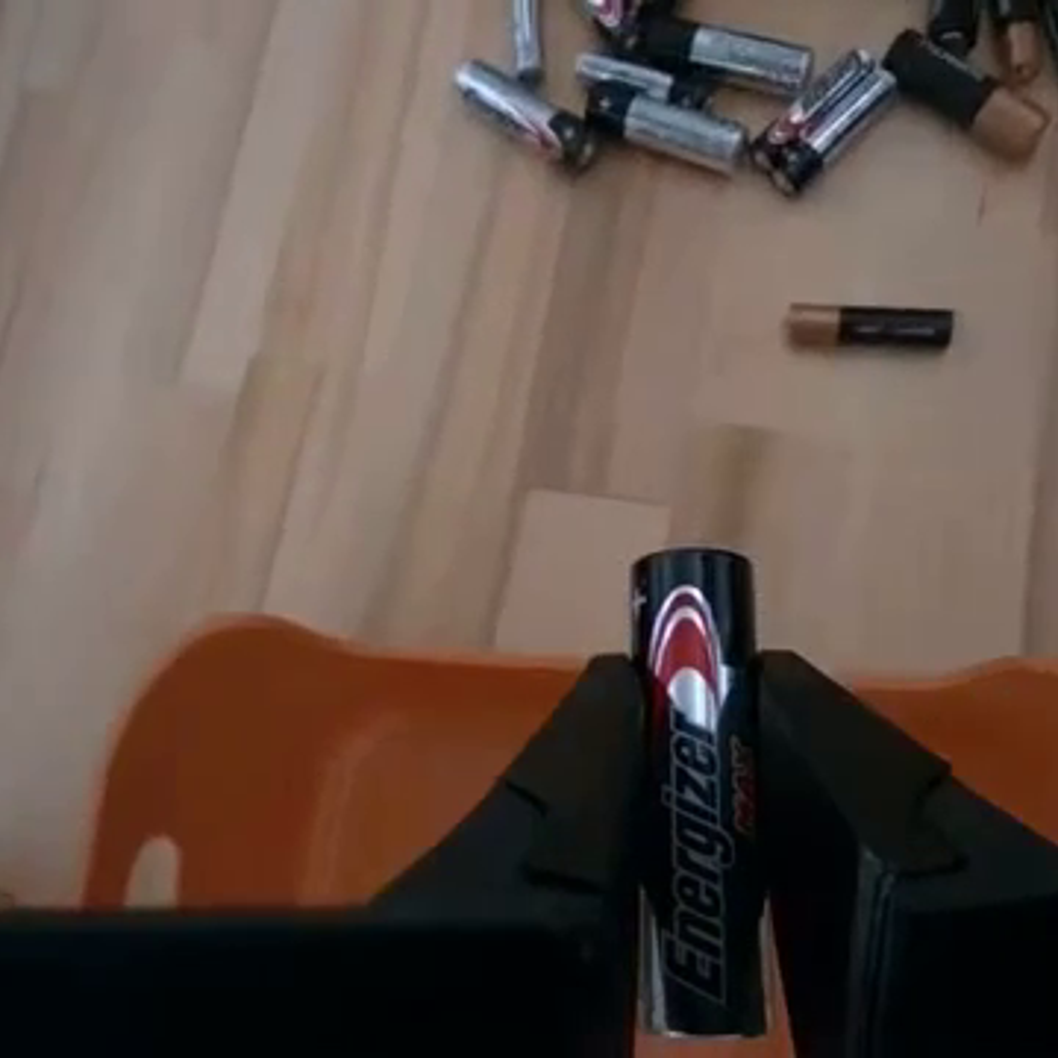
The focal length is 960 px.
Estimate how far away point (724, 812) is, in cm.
9.3
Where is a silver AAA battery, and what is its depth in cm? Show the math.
Pixel: (697, 136)
Edge pixels: (589, 101), (742, 152)
Size in the image = sqrt((742 - 589)^2 + (152 - 101)^2) = 161 px
True size ≈ 4.9 cm
Distance = focal length * true size / size in the image = 960 * 4.9 / 161 = 29.2 cm
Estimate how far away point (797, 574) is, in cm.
25.2
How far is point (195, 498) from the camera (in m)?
0.29
